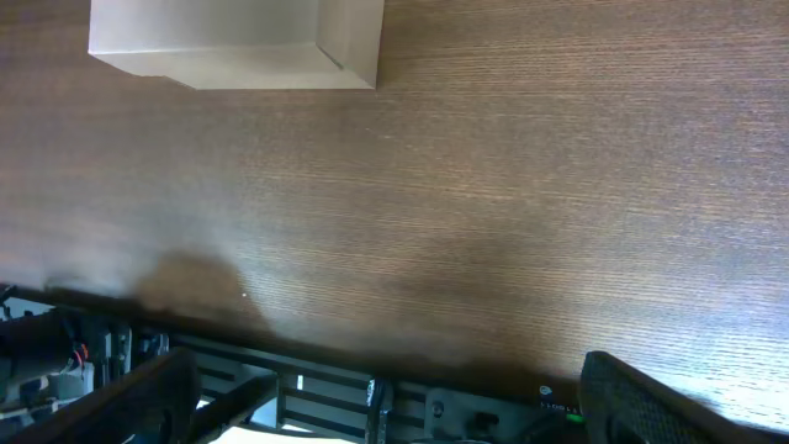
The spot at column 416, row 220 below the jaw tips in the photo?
no
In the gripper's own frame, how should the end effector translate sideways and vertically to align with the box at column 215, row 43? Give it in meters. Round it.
left: 0.12 meters, up: 0.07 meters
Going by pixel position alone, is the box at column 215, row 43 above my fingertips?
yes
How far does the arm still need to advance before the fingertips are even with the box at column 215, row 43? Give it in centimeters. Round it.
about 21 centimeters
